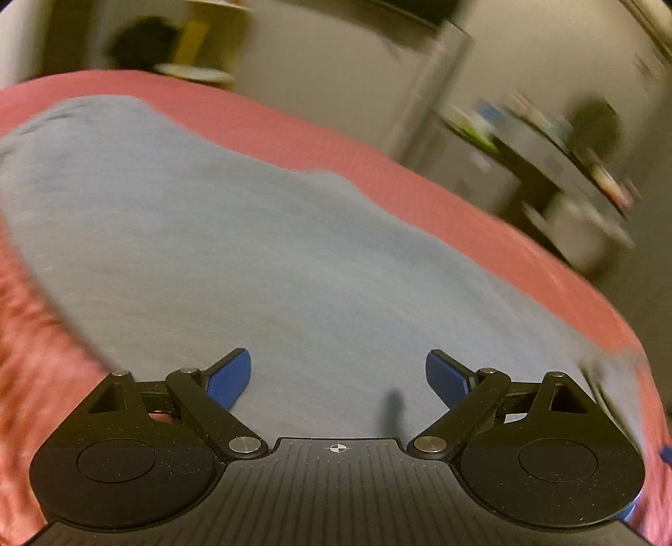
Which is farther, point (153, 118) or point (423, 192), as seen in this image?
point (423, 192)

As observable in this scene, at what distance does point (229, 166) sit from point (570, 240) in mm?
1556

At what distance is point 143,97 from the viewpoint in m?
0.370

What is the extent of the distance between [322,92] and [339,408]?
74.64 inches

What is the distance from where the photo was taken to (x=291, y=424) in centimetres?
14.5

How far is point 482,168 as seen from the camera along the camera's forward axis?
4.310 feet

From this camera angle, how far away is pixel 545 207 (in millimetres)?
1418

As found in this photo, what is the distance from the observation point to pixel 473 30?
119.5cm

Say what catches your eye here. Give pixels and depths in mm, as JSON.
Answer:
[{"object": "red ribbed bedspread", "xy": [441, 210], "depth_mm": 464}, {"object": "yellow side table", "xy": [189, 46], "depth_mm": 1318}]

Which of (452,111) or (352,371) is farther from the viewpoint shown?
(452,111)

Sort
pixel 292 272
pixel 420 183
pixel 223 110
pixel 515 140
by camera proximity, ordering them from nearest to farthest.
1. pixel 292 272
2. pixel 223 110
3. pixel 420 183
4. pixel 515 140

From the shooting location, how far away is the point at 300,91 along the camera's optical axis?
1657 millimetres

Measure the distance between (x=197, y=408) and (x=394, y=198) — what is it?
0.389m

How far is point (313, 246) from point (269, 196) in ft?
0.209

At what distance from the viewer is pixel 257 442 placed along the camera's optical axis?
0.204ft

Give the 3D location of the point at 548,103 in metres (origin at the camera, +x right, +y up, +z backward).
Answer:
(1.225, 1.015, -1.323)

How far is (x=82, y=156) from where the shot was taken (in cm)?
18.2

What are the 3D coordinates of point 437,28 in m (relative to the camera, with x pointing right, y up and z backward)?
(0.531, 1.344, -1.239)
